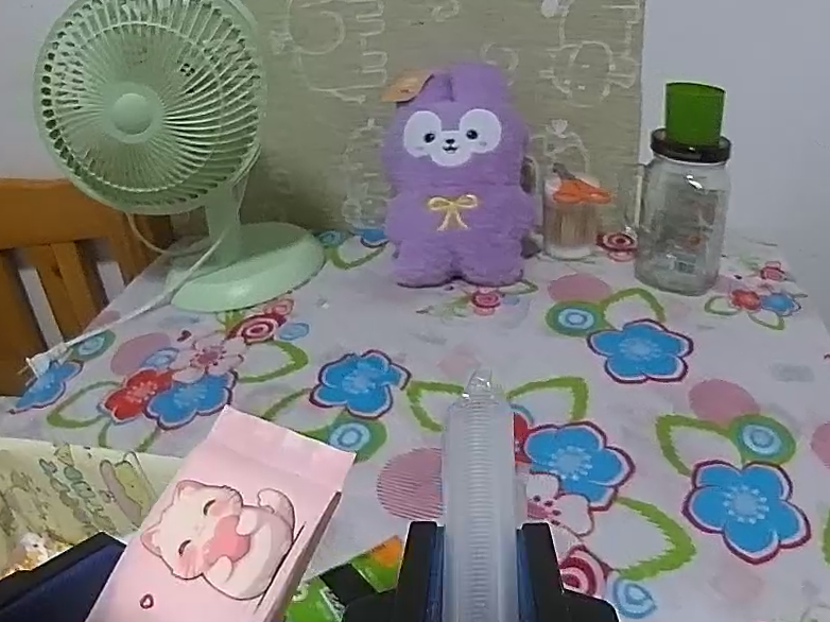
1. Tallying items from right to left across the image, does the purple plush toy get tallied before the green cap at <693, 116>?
no
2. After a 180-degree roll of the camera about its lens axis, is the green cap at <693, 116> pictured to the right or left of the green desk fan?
left
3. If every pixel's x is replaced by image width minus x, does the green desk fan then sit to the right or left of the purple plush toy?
right
